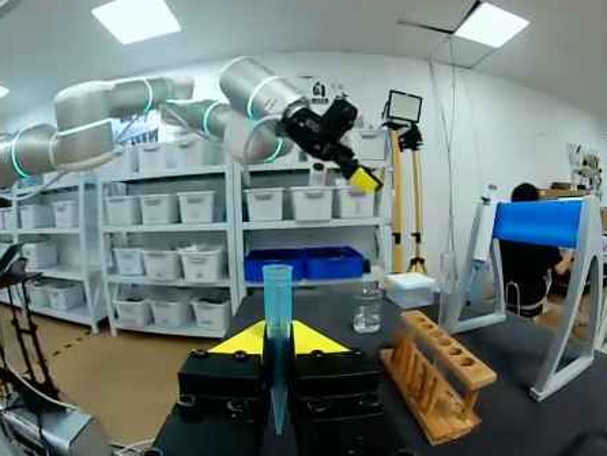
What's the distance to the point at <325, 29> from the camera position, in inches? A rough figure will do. Approximately 83 in
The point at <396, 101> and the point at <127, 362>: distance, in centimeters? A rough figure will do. Approximately 264 cm
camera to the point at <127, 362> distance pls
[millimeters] Approximately 1612 mm
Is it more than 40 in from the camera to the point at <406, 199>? Yep
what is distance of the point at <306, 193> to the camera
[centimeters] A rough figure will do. Approximately 195 cm
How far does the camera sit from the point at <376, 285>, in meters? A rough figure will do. Approximately 2.38 m
